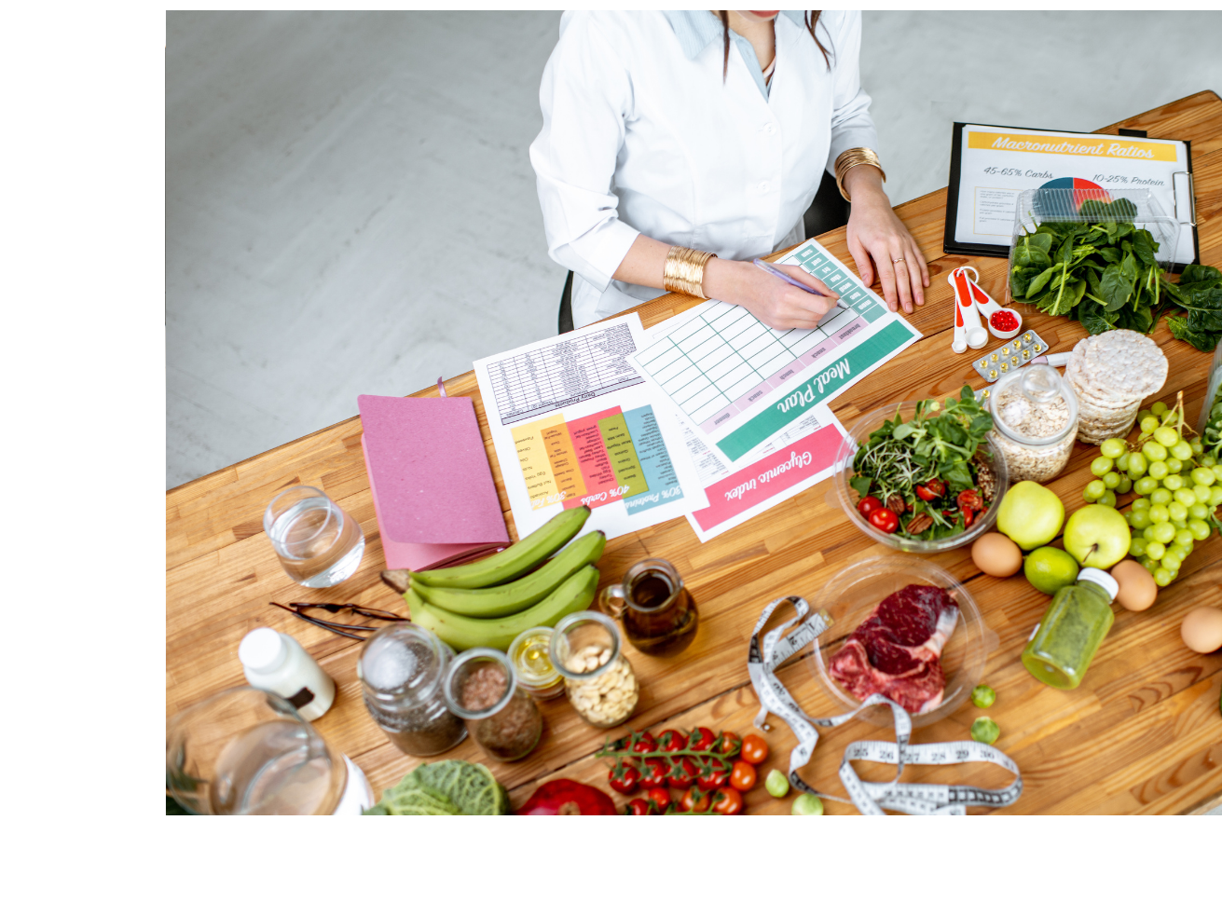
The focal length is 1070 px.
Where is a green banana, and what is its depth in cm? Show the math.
Position in the image: (508, 556)
Edge pixels: (387, 574), (587, 523)
Size in the image = √((587 − 387)² + (574 − 523)²) = 206 px
Real size ≈ 18.9 cm
Depth = focal length × real size / size in the image = 1070 × 18.9 / 206 = 98.2 cm
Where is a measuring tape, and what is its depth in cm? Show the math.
Position in the image: (868, 748)
Edge pixels: (753, 655), (1004, 805)
Size in the image = √((1004 − 753)² + (805 − 655)²) = 292 px
Real size ≈ 24.3 cm
Depth = focal length × real size / size in the image = 1070 × 24.3 / 292 = 89.0 cm
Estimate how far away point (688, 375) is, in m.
1.142
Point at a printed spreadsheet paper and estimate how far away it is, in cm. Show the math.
Position in the image: (768, 362)
Edge pixels: (664, 393), (903, 319)
Size in the image = √((903 − 664)² + (393 − 319)²) = 250 px
Real size ≈ 27.0 cm
Depth = focal length × real size / size in the image = 1070 × 27.0 / 250 = 115.6 cm
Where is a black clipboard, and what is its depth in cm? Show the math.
Position in the image: (1006, 249)
Edge pixels: (948, 193), (1195, 198)
Size in the image = √((1195 − 948)² + (198 − 193)²) = 247 px
Real size ≈ 28.7 cm
Depth = focal length × real size / size in the image = 1070 × 28.7 / 247 = 124.3 cm
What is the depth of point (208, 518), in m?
1.053
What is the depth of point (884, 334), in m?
1.169
